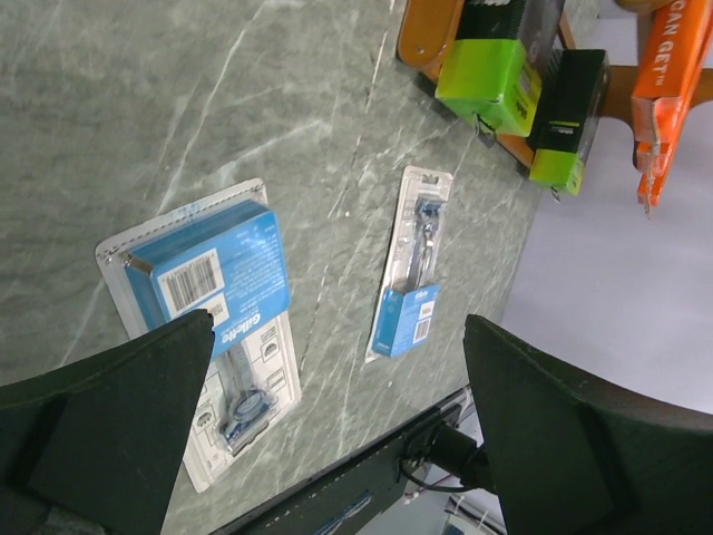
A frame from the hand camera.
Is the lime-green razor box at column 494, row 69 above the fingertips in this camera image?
Yes.

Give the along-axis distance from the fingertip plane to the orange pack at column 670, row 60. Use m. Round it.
The orange pack at column 670, row 60: 0.17 m.

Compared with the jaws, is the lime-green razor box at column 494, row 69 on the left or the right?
Right!

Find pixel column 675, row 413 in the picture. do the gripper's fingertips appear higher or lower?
In the picture, the gripper's fingertips appear higher than pixel column 675, row 413.

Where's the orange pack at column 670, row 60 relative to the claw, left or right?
Looks like right.

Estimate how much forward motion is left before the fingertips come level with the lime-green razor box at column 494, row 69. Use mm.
236 mm in the pointing direction.

